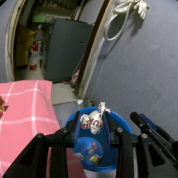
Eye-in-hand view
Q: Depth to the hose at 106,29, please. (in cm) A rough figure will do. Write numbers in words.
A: Forty-six centimetres
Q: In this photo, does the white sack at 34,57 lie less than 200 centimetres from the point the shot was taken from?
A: Yes
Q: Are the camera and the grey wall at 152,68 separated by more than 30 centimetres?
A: Yes
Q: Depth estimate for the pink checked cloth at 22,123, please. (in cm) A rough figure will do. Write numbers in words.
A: Thirteen centimetres
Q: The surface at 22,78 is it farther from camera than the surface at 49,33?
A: Yes
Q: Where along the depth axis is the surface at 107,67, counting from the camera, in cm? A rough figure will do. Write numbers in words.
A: Seventy-six centimetres
